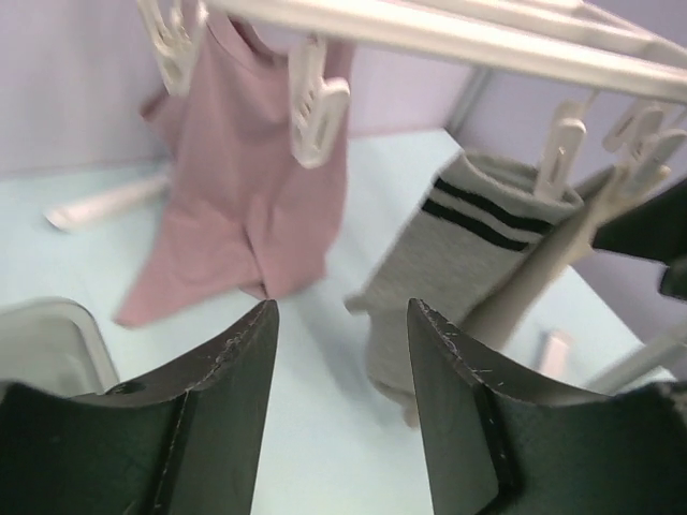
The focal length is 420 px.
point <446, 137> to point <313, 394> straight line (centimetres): 68.6
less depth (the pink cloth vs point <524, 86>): pink cloth
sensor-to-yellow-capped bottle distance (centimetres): No yellow-capped bottle visible.
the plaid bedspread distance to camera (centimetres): Plaid bedspread not visible.
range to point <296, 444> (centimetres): 45.3
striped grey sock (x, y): <440, 258>
